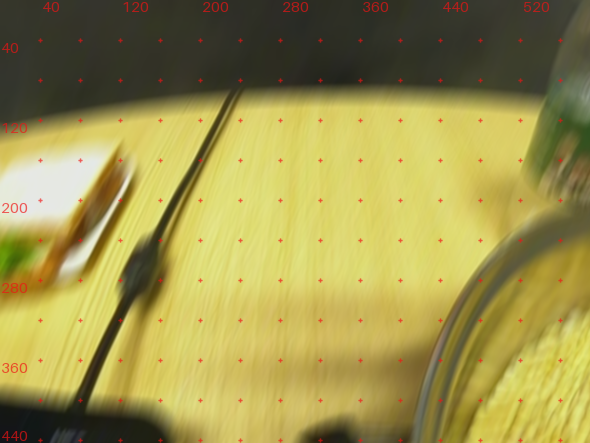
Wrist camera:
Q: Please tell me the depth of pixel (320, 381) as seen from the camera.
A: 0.188 m.
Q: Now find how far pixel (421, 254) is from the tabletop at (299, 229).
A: 0.075 m.
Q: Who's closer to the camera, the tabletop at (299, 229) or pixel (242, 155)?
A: The tabletop at (299, 229).
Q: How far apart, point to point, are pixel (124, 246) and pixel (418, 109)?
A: 0.297 m.
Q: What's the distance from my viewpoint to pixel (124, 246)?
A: 0.274 m.
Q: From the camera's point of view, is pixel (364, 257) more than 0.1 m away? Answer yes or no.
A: Yes.
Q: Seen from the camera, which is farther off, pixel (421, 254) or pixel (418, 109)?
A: Pixel (418, 109).
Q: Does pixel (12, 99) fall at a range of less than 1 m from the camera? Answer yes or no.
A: Yes.
